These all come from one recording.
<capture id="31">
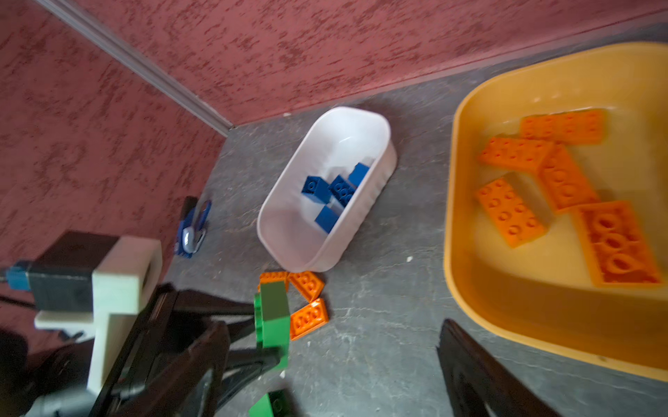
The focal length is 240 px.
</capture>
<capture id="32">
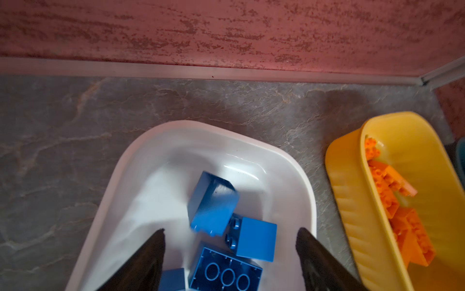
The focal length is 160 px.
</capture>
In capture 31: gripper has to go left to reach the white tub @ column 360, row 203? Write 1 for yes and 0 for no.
0
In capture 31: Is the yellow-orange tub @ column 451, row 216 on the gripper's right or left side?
Right.
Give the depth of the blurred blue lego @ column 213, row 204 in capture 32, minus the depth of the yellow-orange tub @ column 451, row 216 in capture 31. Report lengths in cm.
-9 cm.
